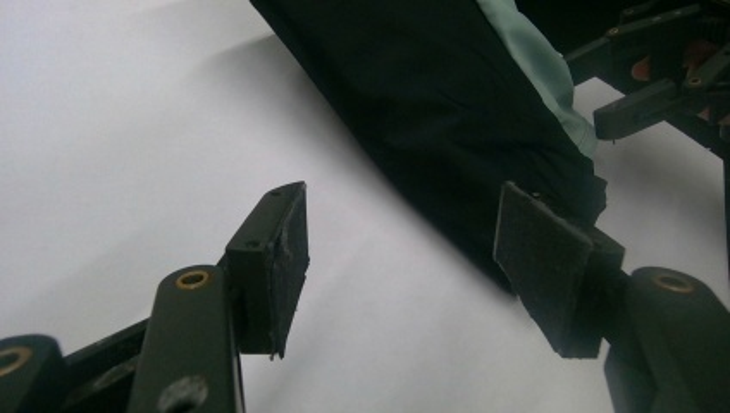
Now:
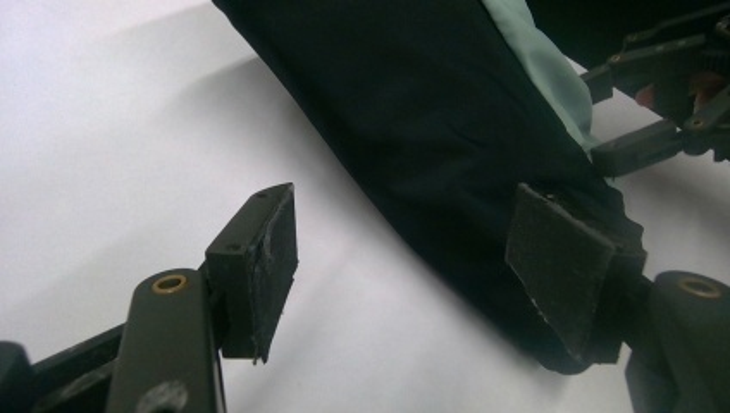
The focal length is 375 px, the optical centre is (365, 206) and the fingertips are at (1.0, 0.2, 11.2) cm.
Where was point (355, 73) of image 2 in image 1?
[358, 42]
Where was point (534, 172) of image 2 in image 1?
[515, 137]
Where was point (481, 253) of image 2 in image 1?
[464, 196]
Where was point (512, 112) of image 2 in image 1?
[494, 80]
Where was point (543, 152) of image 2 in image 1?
[523, 117]
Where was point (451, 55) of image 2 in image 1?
[441, 29]
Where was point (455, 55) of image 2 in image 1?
[444, 29]
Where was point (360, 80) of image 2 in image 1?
[362, 49]
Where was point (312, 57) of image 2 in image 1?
[321, 28]
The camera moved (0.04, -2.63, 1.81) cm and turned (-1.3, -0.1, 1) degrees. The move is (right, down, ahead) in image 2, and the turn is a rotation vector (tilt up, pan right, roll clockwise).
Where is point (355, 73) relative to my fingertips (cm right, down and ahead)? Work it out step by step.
In image 1: (358, 42)
Lens distortion: small
Without the rotation = (358, 42) rotated by (1.3, 0.1, -1) degrees = (356, 32)
Parallax in y = 32 - 73 = -41 px
Pixels from centre = 32 - 206 = -174 px
Depth = (focal length × move down - pixels from centre × move ahead) / parallax = (375 × (-2.63) - (-174) × 1.81) / (-41) = (-986.25 - (-314.94)) / (-41) = -671.31 / (-41) = 16.4 cm
Right of the camera = (x - centre x) × depth / focal length = (355 - 365) × 16.4 / 375 = -0.4 cm
Down from the camera = (y - centre y) × depth / focal length = (73 - 206) × 16.4 / 375 = -5.8 cm
Offset = (right, down, depth) - fingertips = (-0.4, -5.8, 16.4) - (1.0, 0.2, 11.2) = (-1.4, -6.0, 5.2) cm
Between the fingers? no
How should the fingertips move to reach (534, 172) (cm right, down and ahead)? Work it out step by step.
In image 1: (515, 137)
Lens distortion: small
Without the rotation = (515, 137) rotated by (1.3, 0.1, -1) degrees = (515, 125)
Parallax in y = 125 - 172 = -47 px
Pixels from centre = 125 - 206 = -81 px
Depth = (focal length × move down - pixels from centre × move ahead) / parallax = (375 × (-2.63) - (-81) × 1.81) / (-47) = (-986.25 - (-146.61)) / (-47) = -839.64 / (-47) = 17.9 cm
Right of the camera = (x - centre x) × depth / focal length = (534 - 365) × 17.9 / 375 = 8.1 cm
Down from the camera = (y - centre y) × depth / focal length = (172 - 206) × 17.9 / 375 = -1.6 cm
Offset = (right, down, depth) - fingertips = (8.1, -1.6, 17.9) - (1.0, 0.2, 11.2) = (7.1, -1.8, 6.7) cm
Between the fingers? no
